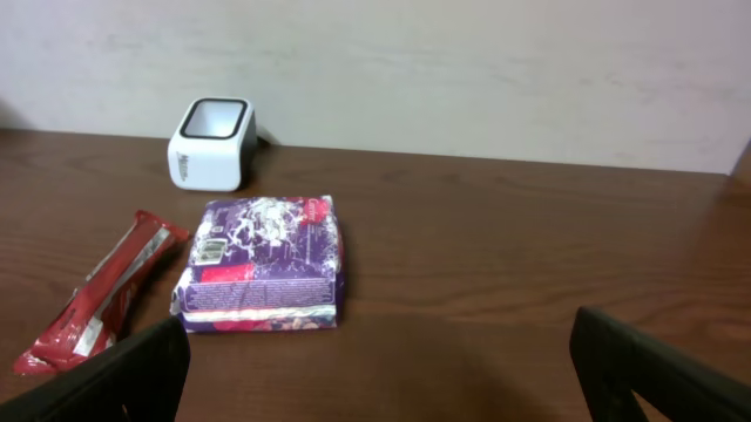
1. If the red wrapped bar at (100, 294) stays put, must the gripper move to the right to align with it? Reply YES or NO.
NO
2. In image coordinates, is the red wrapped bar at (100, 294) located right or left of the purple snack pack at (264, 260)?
Left
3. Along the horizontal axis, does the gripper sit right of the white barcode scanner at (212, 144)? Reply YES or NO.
YES
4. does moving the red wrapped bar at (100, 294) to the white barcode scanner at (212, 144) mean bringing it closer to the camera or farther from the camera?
Farther
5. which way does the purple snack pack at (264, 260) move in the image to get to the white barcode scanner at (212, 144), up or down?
Up
